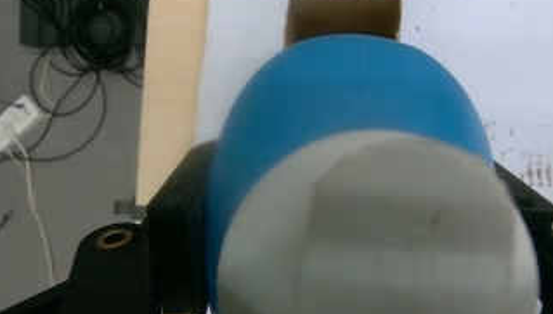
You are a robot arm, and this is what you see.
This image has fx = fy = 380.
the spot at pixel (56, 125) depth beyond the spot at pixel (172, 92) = 70.1 centimeters
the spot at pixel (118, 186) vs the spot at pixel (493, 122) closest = the spot at pixel (493, 122)
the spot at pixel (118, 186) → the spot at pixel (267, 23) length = 91.1 centimeters
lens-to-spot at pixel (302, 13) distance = 34.1 centimeters
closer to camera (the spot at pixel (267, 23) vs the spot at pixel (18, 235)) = the spot at pixel (267, 23)
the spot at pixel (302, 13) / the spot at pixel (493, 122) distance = 28.7 centimeters
